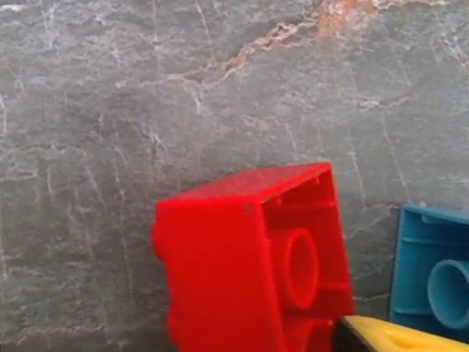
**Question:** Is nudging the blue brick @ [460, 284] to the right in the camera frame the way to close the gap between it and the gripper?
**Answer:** No.

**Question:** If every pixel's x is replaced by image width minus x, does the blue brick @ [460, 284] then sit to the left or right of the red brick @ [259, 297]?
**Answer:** Left.

